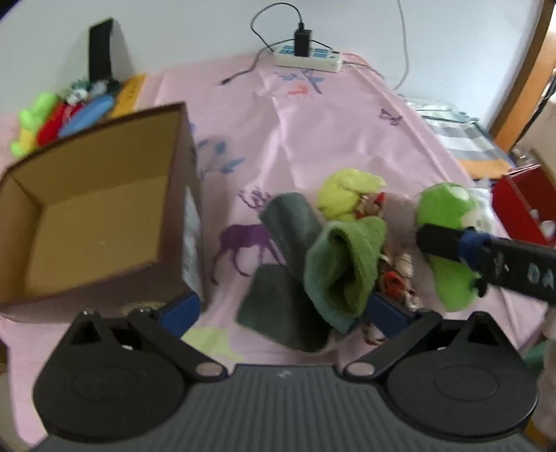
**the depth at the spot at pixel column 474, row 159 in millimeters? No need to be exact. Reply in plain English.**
The camera is 529 mm from the spot at pixel column 474, row 159.

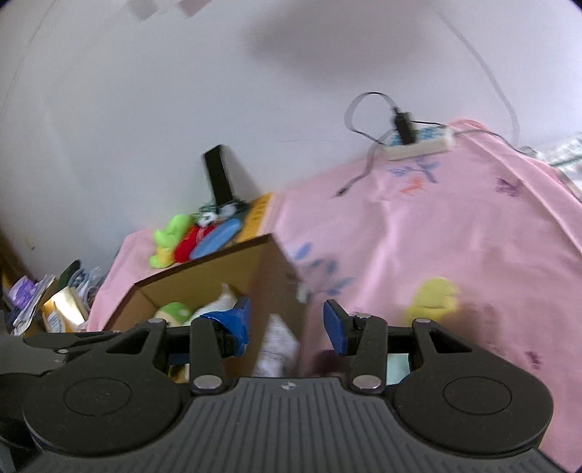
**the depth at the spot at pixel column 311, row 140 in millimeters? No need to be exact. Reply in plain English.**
The camera is 659 mm from the spot at pixel column 311, row 140.

